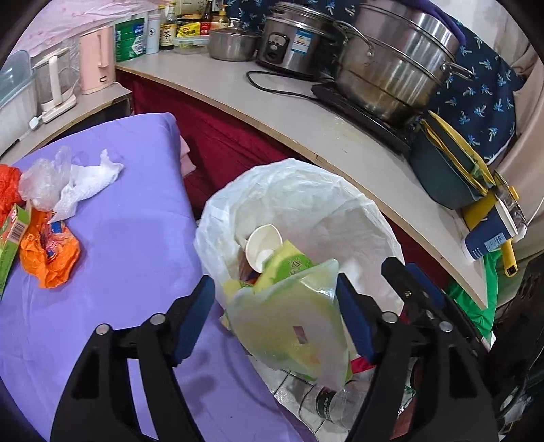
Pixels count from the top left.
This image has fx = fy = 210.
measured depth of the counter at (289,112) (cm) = 38.0
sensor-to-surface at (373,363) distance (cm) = 5.9
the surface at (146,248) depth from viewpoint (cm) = 19.9
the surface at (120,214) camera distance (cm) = 20.9
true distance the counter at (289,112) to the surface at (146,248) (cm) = 35.2
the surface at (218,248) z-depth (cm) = 18.0
